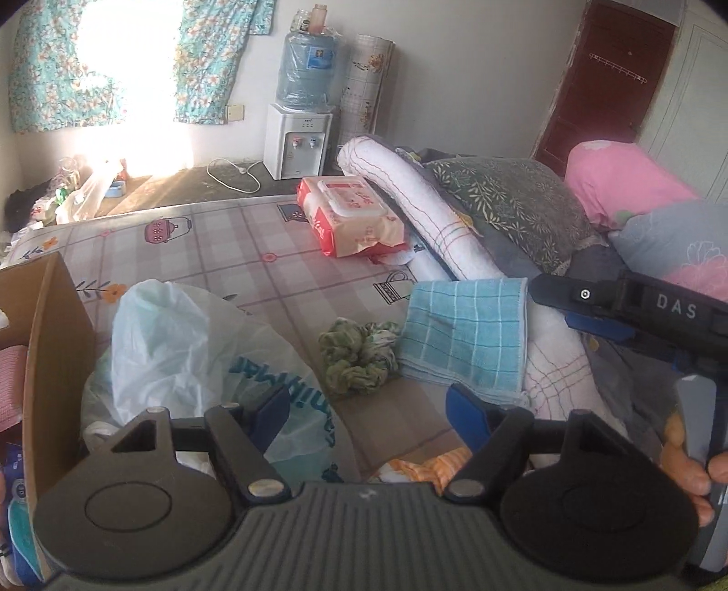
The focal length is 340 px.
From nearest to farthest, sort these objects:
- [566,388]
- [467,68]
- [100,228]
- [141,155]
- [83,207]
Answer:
[566,388]
[100,228]
[83,207]
[141,155]
[467,68]

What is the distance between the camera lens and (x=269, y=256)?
0.43 metres

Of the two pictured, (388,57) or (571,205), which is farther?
(388,57)

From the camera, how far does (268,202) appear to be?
0.52 meters

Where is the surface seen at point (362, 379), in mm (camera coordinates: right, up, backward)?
(-4, -62, -300)

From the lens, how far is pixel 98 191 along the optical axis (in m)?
1.08

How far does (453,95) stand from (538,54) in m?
0.86

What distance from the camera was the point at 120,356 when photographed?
0.561ft

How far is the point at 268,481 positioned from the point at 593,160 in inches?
36.11

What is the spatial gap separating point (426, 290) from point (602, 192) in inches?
23.17

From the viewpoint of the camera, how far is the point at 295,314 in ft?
1.22

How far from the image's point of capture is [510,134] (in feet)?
7.12

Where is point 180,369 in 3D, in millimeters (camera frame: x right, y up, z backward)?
(-107, -34, -173)

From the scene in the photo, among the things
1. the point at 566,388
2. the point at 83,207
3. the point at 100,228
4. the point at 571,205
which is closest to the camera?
the point at 566,388

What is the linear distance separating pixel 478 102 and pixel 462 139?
0.30 m

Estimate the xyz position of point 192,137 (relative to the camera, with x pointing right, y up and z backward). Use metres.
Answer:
(-0.880, 0.878, -1.390)

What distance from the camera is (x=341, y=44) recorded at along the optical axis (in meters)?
1.24

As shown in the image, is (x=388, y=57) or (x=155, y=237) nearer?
(x=155, y=237)

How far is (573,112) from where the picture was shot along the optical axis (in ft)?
6.41

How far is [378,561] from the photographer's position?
4.2cm

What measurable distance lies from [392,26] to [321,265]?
168.2 cm

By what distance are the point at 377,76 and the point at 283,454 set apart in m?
1.77

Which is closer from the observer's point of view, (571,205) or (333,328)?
(333,328)
